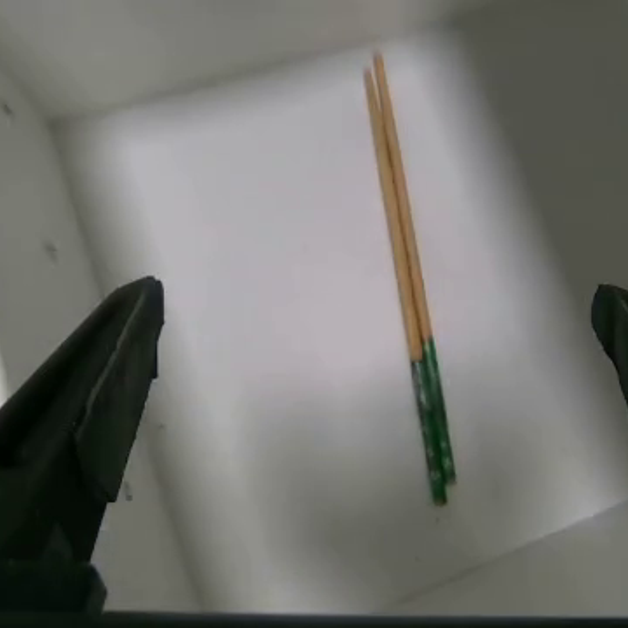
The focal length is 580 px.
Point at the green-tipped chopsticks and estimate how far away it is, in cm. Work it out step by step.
Pixel: (405, 297)
Edges: (373, 57), (446, 501)
Apparent size = sqrt((446 - 373)^2 + (501 - 57)^2) = 450 px
Actual size: about 24.7 cm
Depth = focal length * actual size / apparent size = 580 * 24.7 / 450 = 31.8 cm
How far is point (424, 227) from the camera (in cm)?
31.9
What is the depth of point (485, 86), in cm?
33.8
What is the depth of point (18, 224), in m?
0.206
